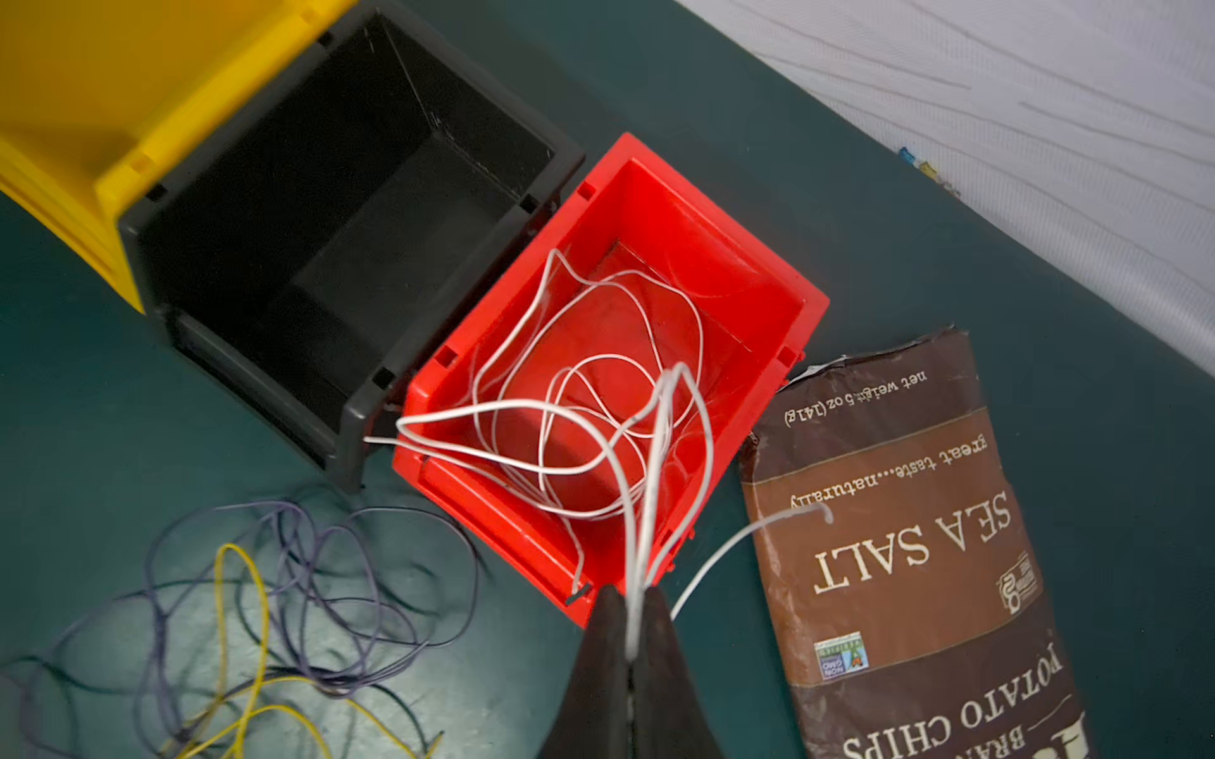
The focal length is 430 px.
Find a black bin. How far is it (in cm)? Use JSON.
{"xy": [326, 235], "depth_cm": 23.9}
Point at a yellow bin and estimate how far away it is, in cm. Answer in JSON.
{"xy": [124, 77], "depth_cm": 21.8}
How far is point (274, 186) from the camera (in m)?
0.20
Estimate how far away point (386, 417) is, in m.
0.18
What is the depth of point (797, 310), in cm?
20.5
